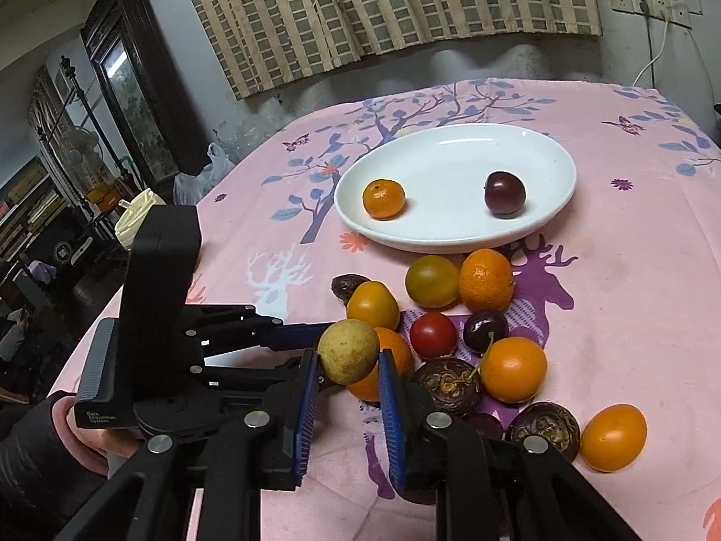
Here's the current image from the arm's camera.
the small mandarin - width (mm) = 43
greater camera distance (the white oval plate, the dark plum) = dark plum
depth of the pale yellow fruit (mm) = 121
real distance the red tomato seen at [432, 335] to the white oval plate seen at [546, 214] (mm) = 128
the red tomato z distance from camera (mm) = 191
